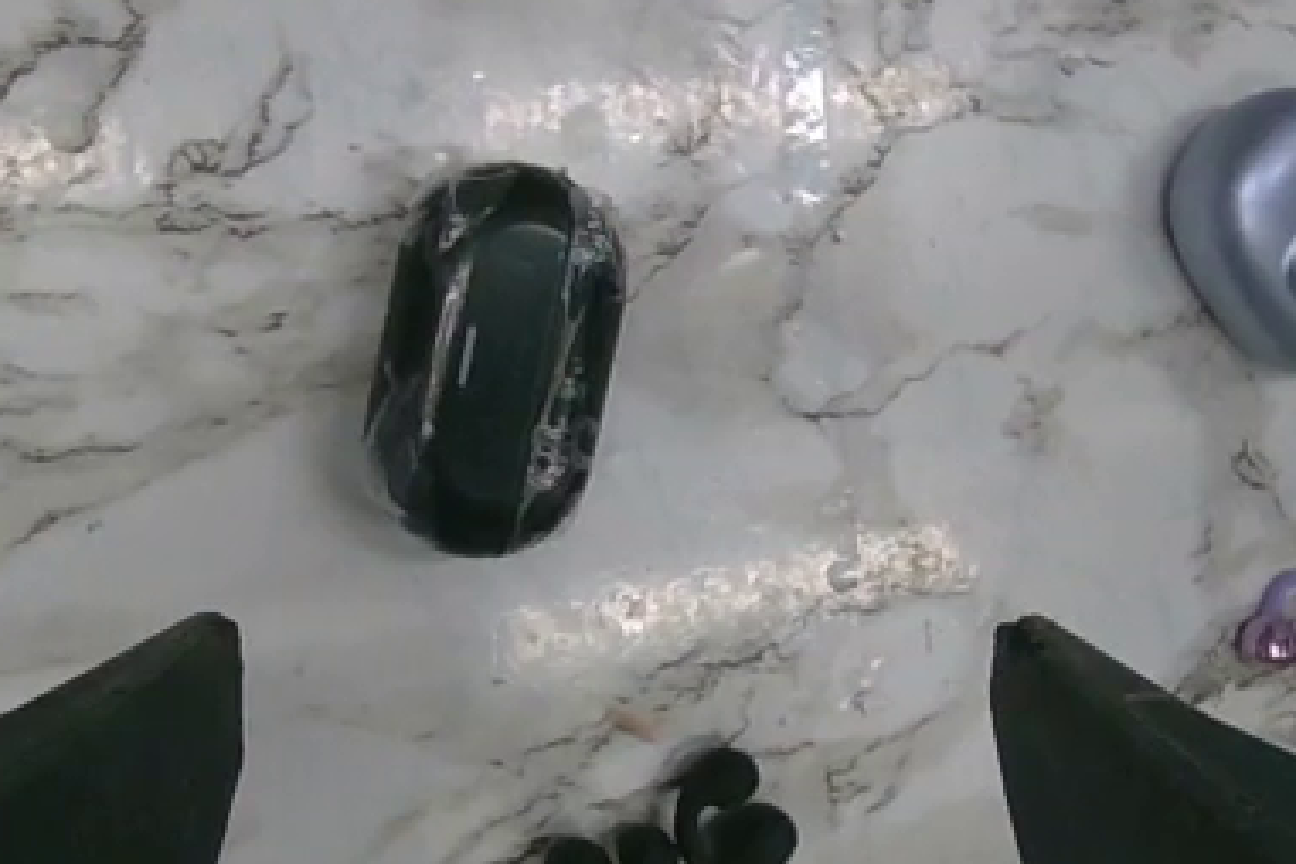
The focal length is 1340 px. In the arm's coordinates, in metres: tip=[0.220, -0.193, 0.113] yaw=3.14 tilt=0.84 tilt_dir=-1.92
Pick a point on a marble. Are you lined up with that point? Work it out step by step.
Marble: pixel (45, 8)
Spot straight below the gripper: (466, 552)
Offset right in the picture ≈ -0.062 m
Offset up in the picture ≈ 0.088 m
Picture right, in the arm's axes = (cos(yaw), sin(yaw)) = (cos(3.14), sin(3.14)) = (-1.000, 0.002)
Picture up, in the arm's axes = (-sin(yaw), cos(yaw)) = (-0.002, -1.000)
Move = offset right * picture right + offset up * picture up = -0.062 * (-1.000, 0.002) + 0.088 * (-0.002, -1.000) = (0.062, -0.088) m
New position = tip + move = (0.220, -0.193) + (0.062, -0.088) = (0.282, -0.281) m
Length of the move = sqrt(0.062^2 + (-0.088)^2) = 0.108 m
Lined up (within 0.02 m)? 0.108 >= 0.02, so no
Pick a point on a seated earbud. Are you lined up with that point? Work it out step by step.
Seated earbud: pixel (736, 838)
Spot straight below the gripper: (466, 552)
Offset right in the picture ≈ 0.054 m
Offset up in the picture ≈ -0.062 m
Picture right, in the arm's axes = (cos(yaw), sin(yaw)) = (cos(3.14), sin(3.14)) = (-1.000, 0.002)
Picture up, in the arm's axes = (-sin(yaw), cos(yaw)) = (-0.002, -1.000)
Move = offset right * picture right + offset up * picture up = 0.054 * (-1.000, 0.002) + (-0.062) * (-0.002, -1.000) = (-0.054, 0.062) m
New position = tip + move = (0.220, -0.193) + (-0.054, 0.062) = (0.166, -0.131) m
Length of the move = sqrt((-0.054)^2 + 0.062^2) = 0.082 m
Lined up (within 0.02 m)? 0.082 >= 0.02, so no
